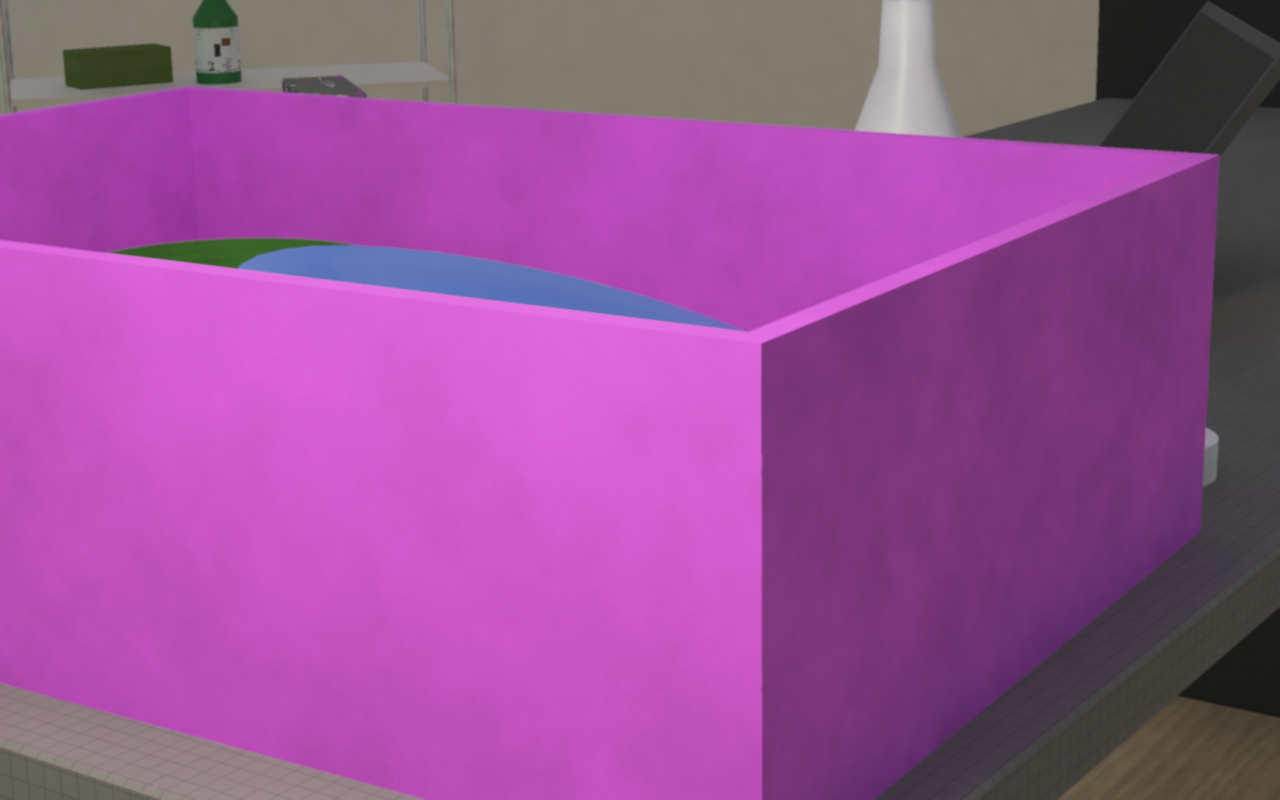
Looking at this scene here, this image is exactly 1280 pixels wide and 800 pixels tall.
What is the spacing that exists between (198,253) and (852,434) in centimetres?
59.9

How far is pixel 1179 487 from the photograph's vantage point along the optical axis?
96.1 centimetres

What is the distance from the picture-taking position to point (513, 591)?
2.281 feet

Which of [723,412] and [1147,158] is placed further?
[1147,158]

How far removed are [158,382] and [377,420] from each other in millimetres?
96

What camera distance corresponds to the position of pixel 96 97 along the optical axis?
2.759 metres

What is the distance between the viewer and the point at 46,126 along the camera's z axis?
45.90 inches

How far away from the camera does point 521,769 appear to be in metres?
0.710

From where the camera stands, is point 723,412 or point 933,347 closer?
point 723,412

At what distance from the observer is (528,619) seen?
0.694 metres

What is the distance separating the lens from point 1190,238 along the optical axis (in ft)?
3.059

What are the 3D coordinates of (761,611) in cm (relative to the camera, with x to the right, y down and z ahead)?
(3.5, 6.2, 64.6)

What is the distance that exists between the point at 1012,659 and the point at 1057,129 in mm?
1511

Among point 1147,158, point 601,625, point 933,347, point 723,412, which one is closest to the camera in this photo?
point 723,412

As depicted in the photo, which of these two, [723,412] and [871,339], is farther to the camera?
[871,339]

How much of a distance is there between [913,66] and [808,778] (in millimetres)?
628

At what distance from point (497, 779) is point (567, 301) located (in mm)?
311

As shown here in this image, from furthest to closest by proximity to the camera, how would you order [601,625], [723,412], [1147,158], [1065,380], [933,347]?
[1147,158]
[1065,380]
[933,347]
[601,625]
[723,412]

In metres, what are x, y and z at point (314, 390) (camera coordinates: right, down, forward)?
(-0.106, -0.003, 0.721)

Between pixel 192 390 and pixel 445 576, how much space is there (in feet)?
0.380

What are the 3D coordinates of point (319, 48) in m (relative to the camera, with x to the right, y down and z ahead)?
(-0.605, -0.664, 4.186)

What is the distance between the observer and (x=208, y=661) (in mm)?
777

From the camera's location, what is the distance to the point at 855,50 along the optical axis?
3.621 m
